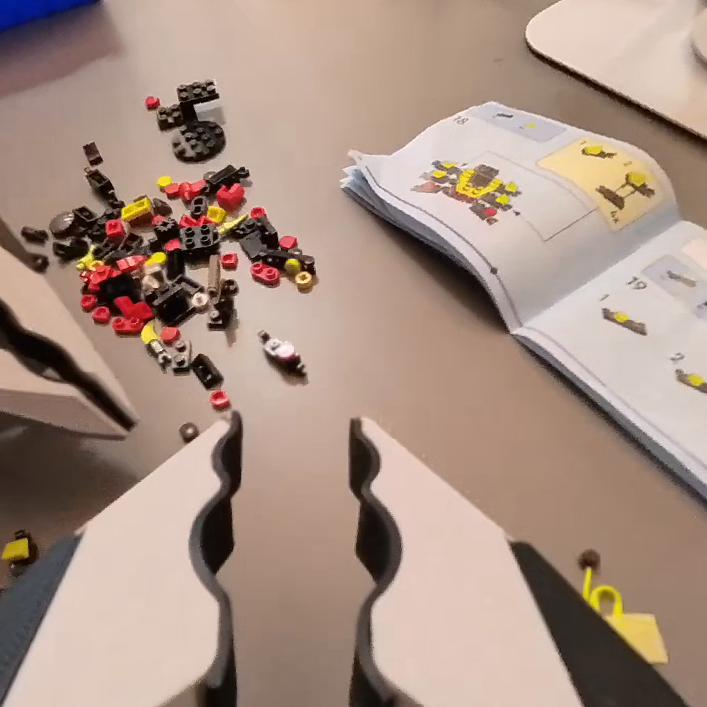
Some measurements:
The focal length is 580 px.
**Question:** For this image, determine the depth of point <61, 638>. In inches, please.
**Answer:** 2.6 in or so.

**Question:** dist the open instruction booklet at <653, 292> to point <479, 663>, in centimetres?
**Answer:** ~24.0 cm

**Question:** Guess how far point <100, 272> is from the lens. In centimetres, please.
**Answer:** I'd estimate 29.4 cm.

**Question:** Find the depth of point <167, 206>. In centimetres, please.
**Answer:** It's about 32.7 cm away.

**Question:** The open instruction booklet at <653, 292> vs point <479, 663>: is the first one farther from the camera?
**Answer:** Yes

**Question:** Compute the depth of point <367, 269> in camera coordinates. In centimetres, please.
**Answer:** Looks like 29.6 cm.

